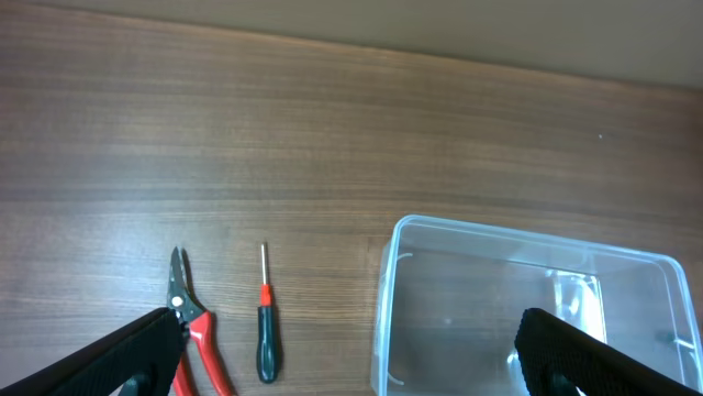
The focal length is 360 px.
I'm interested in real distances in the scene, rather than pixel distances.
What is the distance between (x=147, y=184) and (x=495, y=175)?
44.3 centimetres

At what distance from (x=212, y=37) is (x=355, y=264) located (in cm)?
36.5

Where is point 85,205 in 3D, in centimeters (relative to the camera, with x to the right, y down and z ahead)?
(-30.3, 0.7, 40.1)

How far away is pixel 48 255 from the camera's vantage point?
1.246ft

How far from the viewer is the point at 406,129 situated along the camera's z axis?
1.603 feet

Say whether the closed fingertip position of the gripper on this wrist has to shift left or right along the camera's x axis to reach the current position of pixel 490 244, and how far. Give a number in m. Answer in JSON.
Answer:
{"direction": "right", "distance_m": 0.153}

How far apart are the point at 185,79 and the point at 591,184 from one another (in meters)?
0.58

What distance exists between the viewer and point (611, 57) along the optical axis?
1.743 feet

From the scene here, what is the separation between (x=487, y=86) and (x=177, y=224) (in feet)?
1.53

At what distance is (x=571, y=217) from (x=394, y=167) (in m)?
0.25

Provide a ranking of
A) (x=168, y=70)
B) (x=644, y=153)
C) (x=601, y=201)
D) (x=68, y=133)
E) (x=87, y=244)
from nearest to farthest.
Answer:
(x=87, y=244), (x=68, y=133), (x=168, y=70), (x=601, y=201), (x=644, y=153)

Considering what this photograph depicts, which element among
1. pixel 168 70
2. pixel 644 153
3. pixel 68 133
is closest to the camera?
pixel 68 133

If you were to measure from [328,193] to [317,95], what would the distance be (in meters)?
0.14

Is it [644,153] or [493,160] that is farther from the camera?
[644,153]

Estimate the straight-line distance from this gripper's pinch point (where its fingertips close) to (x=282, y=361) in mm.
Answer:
327

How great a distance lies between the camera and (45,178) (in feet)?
1.32

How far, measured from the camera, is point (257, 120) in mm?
461

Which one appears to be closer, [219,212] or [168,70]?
[219,212]

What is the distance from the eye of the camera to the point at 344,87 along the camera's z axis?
495 millimetres

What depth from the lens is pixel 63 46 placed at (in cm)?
45.6

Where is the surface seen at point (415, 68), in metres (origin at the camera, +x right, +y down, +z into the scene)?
(0.093, -0.191, 0.522)

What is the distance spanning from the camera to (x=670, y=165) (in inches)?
21.08

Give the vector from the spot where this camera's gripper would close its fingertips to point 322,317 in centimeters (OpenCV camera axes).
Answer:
(-3.3, 9.9, 30.5)

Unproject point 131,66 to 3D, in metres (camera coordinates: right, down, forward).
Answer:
(-0.288, -0.173, 0.460)

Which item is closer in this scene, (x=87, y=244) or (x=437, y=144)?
(x=87, y=244)

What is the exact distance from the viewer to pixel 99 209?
15.79 inches

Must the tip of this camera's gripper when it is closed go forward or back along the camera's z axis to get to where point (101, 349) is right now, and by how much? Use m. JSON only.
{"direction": "back", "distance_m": 0.027}
